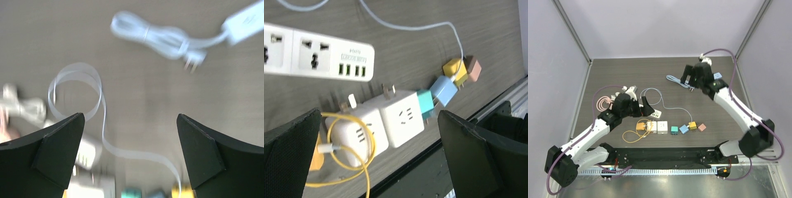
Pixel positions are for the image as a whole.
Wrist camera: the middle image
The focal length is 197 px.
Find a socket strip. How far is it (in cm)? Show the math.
Location: (299, 51)
Opposite edges: (297, 75), (300, 30)
Size in the image = sqrt((300 - 297)^2 + (75 - 30)^2) = 45 px
Real size: about 4.9 cm
Distance from the camera = focal length * real size / size in the image = 197 * 4.9 / 45 = 21.5 cm
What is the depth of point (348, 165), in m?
0.24
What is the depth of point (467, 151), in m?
0.10
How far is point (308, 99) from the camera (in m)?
0.25
